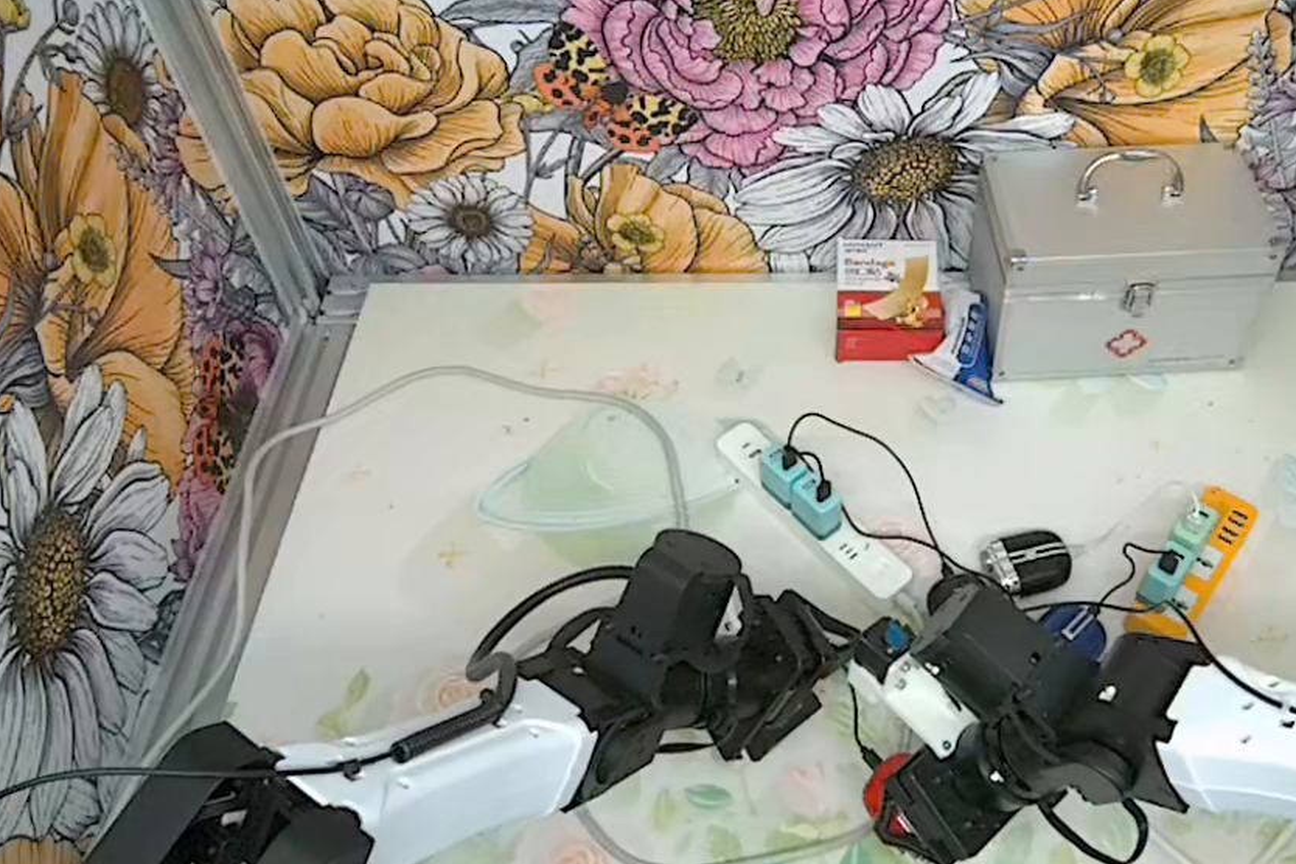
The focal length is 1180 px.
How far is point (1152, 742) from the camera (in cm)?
57.7
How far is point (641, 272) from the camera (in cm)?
127.7
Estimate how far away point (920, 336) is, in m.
1.147
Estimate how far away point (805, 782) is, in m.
0.901
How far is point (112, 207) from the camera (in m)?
0.945
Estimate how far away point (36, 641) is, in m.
0.848
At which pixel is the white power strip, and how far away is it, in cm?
(746, 446), 108.1 cm
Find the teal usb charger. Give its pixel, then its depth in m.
(797, 490), 0.988 m
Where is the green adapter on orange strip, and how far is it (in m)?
(1163, 577), 0.932 m
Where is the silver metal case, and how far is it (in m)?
(1086, 263), 1.081 m
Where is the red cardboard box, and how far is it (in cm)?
(891, 306), 116.6 cm
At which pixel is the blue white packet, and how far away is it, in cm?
(965, 358), 112.6 cm
